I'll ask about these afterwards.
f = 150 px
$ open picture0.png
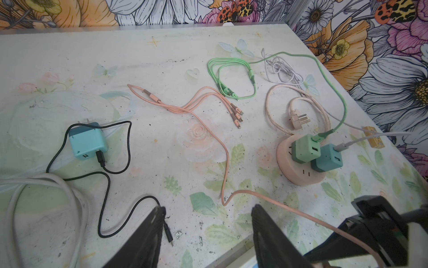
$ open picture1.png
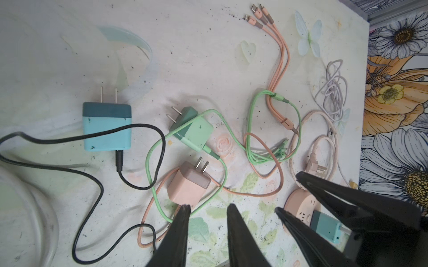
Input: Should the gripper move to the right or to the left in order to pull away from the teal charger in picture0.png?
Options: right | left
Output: right
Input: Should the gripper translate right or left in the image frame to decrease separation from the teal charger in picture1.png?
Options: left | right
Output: left
